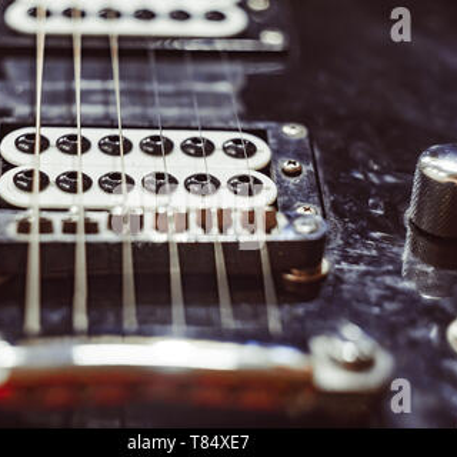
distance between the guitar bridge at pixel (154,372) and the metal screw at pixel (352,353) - 4.2 centimeters
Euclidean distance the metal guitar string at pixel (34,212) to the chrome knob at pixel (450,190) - 9.6 centimeters
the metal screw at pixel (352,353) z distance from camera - 30.0 centimeters
